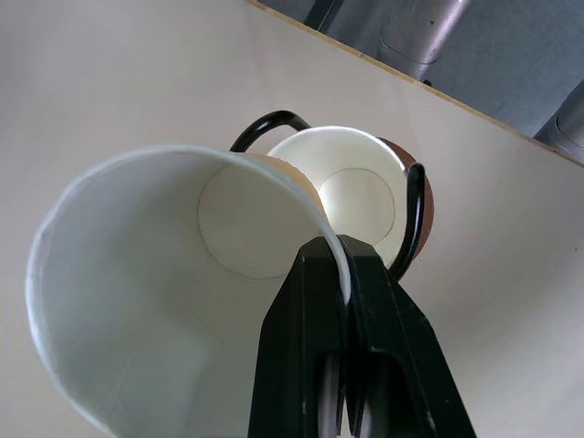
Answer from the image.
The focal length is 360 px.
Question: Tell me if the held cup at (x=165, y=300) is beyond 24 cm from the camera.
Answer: no

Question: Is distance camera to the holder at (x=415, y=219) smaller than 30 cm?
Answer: yes

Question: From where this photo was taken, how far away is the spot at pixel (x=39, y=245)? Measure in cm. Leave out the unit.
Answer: 6.8

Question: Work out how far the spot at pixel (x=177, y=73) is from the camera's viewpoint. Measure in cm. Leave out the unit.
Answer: 29.0

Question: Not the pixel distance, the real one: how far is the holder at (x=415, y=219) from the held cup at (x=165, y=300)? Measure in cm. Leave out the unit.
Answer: 9.6

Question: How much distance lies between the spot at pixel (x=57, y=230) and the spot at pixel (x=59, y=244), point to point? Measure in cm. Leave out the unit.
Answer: 0.3

